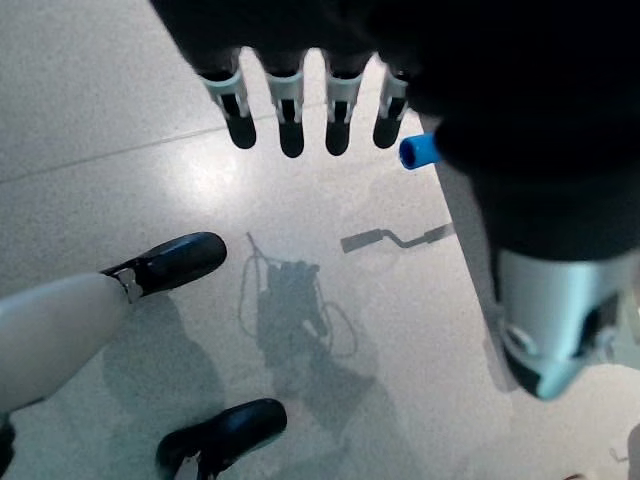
how much further is the spot at pixel column 35, row 20 than the spot at pixel column 90, row 339 from the cam
I need it in centimeters. Round it.
19 cm
I'd like the distance from the camera to the spot at pixel column 525, row 318. I need it in centimeters. Round it.
10 cm
Distance of the spot at pixel column 220, row 132 from the lens? I need it in centimeters. Round it.
53 cm
Figure out whether the spot at pixel column 450, row 316 or the spot at pixel column 300, row 347 is nearer the camera.
the spot at pixel column 300, row 347
How far apart are the spot at pixel column 68, row 448 and the spot at pixel column 525, row 318 in real space, point to point? I need it in centimeters. Round it.
61 cm
What depth does the camera see the spot at pixel column 68, row 448 at? I need it in centimeters. Round it.
45 cm
Distance of the spot at pixel column 90, row 339 relative to the spot at pixel column 220, row 132? I need it in centimeters. Round it.
38 cm
Next, the distance between the spot at pixel column 300, row 347 and the spot at pixel column 35, row 20. I need it in centimeters. Round it.
65 cm
